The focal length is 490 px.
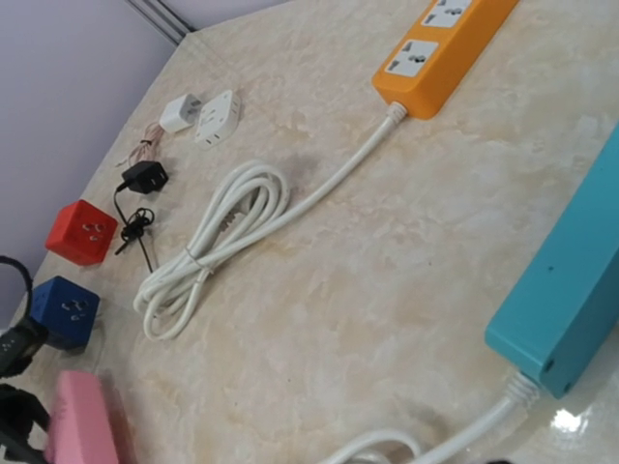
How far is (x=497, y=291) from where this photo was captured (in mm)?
252

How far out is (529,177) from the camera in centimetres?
27.3

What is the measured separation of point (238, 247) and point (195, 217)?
0.114m

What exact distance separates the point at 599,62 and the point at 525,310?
0.629 feet

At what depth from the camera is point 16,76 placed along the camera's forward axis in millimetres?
690

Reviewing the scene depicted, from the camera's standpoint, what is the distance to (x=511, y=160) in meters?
0.286

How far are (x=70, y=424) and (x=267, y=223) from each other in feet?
0.744

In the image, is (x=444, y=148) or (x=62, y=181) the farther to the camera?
(x=62, y=181)

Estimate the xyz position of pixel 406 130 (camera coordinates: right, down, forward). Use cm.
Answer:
(7.5, -7.5, 35.7)

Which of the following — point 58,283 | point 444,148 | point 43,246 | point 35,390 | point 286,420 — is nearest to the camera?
point 286,420

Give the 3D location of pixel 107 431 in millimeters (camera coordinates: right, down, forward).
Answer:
(-156, 158, 360)

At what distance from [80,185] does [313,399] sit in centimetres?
65.6

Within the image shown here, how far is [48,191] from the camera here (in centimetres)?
75.7

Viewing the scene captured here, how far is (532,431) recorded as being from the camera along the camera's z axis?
0.676 feet

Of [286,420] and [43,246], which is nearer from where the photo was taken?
[286,420]

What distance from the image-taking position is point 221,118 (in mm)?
521

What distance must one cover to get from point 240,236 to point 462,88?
8.11 inches

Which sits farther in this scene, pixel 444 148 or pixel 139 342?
pixel 139 342

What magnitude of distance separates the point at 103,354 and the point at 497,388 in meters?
0.388

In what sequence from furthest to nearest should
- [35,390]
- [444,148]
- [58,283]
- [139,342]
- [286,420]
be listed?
[35,390]
[58,283]
[139,342]
[444,148]
[286,420]

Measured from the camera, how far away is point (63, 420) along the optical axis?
36.7 cm

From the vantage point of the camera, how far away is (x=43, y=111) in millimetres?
728

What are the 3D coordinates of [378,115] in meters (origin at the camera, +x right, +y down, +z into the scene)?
(0.059, -0.093, 0.385)
